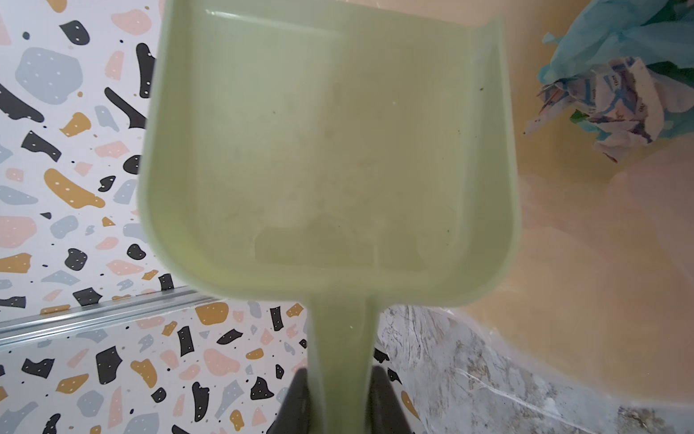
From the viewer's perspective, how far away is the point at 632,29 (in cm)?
17.5

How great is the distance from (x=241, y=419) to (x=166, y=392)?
0.455 ft

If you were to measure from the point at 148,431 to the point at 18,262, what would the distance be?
1.037 ft

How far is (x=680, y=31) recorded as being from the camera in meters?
0.16

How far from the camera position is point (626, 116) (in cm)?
17.2

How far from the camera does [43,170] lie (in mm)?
369

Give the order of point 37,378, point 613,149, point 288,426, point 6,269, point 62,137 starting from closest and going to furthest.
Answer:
point 288,426 → point 613,149 → point 62,137 → point 6,269 → point 37,378

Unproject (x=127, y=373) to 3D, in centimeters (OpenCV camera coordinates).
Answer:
(-39.1, 25.8, 51.7)

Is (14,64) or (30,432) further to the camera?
(30,432)

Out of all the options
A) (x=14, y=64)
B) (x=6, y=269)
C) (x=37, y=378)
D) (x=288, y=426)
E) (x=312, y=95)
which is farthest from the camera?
(x=37, y=378)

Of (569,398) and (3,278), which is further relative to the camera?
(3,278)

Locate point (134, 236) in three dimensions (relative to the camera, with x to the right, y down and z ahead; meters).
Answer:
(-0.358, 0.031, 0.490)

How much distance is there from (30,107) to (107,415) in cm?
44.6

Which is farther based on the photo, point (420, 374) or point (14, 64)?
point (420, 374)

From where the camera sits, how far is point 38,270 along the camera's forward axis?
44.9 cm

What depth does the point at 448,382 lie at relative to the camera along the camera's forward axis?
0.49 m

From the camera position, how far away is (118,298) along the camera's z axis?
557 millimetres

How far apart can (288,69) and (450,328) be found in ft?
1.49

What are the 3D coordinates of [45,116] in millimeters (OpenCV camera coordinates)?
(-352, -110, 336)

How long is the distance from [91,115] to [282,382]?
1.703ft

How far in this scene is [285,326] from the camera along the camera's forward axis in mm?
670

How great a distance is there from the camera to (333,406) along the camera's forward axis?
0.07 metres

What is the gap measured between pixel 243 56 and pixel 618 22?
0.21 metres
